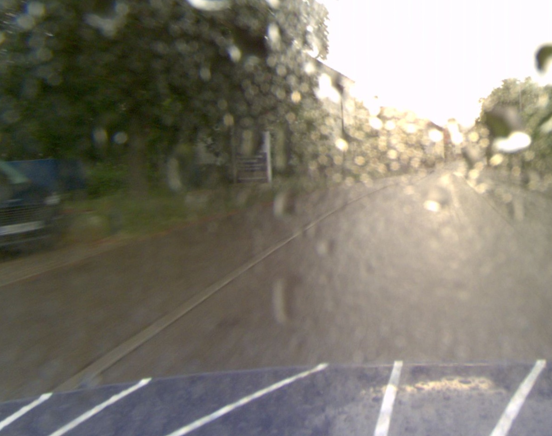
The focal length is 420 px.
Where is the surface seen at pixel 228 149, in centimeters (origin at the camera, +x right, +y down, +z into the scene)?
(-155, -255, 1646)

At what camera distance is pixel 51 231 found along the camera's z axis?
24.5ft

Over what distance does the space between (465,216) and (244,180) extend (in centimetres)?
754

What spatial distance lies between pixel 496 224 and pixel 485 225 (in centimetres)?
38

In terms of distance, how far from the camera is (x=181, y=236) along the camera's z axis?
9015 mm

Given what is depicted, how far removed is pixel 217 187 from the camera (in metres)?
16.8

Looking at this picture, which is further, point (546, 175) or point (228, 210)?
point (546, 175)

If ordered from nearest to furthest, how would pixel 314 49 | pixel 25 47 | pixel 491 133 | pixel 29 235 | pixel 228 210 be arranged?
pixel 29 235 < pixel 25 47 < pixel 228 210 < pixel 314 49 < pixel 491 133

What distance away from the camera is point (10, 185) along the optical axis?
8.05 m

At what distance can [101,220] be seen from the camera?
815 cm

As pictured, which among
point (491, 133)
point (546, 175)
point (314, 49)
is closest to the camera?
point (314, 49)

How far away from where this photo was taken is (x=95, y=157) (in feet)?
67.7

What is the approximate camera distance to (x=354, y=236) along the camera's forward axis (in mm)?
7913

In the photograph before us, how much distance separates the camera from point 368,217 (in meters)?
10.0

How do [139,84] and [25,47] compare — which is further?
[139,84]

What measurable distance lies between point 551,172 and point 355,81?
19.3m

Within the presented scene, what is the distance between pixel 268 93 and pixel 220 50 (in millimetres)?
1524

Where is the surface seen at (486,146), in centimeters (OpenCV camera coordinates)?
(3526, -1147, 6424)

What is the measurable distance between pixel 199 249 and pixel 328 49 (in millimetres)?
7124

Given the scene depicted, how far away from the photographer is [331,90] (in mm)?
24591

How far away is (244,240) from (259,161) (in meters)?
6.75

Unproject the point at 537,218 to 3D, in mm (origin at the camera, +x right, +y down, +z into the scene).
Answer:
(5926, 132, 8591)

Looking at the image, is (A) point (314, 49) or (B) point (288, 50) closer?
(B) point (288, 50)
